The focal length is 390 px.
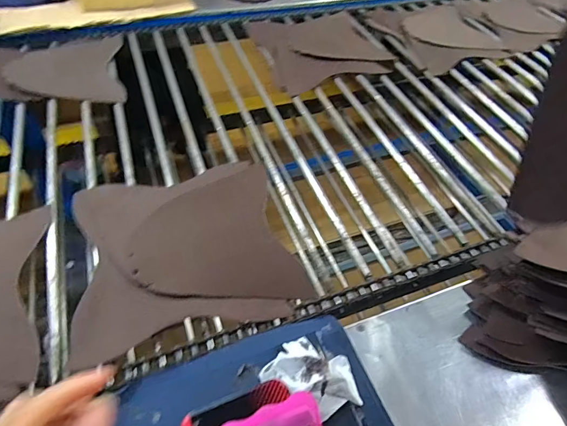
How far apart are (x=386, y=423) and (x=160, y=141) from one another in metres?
0.568

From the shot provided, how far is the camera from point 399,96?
84.8 cm

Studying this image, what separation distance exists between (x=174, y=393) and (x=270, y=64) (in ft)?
2.314

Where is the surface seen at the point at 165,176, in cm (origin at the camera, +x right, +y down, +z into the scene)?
(-19.6, -6.2, 66.4)

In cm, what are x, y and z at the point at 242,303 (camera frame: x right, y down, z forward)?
(-5.3, 11.8, 51.5)

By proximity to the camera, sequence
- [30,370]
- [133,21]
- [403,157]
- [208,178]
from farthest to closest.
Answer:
[133,21], [403,157], [208,178], [30,370]

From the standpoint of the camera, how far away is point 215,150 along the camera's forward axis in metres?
0.707

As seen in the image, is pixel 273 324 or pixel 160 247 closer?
pixel 273 324

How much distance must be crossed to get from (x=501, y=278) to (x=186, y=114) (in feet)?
2.005

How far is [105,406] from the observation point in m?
0.220

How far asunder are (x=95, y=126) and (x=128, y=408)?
1.720 feet

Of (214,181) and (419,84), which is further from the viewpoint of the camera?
(419,84)

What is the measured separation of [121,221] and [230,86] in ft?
1.304

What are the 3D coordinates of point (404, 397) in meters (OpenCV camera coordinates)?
(0.136, 0.206, 0.439)

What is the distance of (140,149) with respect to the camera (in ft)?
2.348

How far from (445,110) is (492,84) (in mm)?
163

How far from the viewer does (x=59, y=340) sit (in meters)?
0.487

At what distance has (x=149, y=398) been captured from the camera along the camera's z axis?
428mm

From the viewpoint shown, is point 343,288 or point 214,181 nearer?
point 343,288

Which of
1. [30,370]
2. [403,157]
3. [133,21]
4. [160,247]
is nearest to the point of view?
[30,370]

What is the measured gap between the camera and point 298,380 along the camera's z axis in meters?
0.399

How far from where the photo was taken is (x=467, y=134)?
30.30 inches

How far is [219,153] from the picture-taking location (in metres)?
0.701
